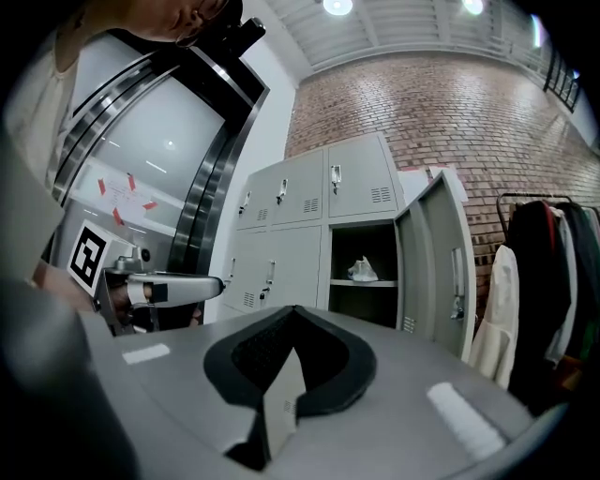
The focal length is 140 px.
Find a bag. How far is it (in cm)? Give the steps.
Position in the image: (362, 270)
Opposite edges: (351, 279), (372, 267)
Apparent size = √((372 − 351)² + (279 − 267)²) = 24 px
Physical size ≈ 8.6 cm
Distance = focal length × physical size / apparent size = 140 × 8.6 / 24 = 50.2 cm
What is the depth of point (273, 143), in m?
1.303
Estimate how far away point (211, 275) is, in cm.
72.3
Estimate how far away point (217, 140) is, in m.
0.945
